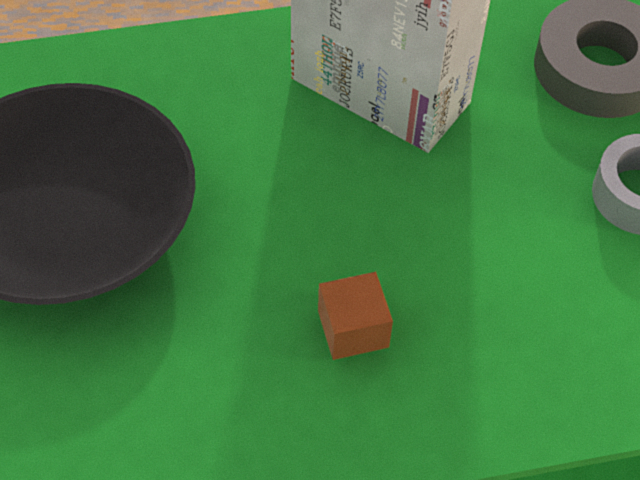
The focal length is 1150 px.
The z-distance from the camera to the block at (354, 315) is 494 millimeters.
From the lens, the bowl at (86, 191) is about 556 millimeters away.
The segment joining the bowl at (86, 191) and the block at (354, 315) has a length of 152 millimeters.
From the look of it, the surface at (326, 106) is 594 millimeters from the camera.
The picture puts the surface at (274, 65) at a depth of 609 millimeters.
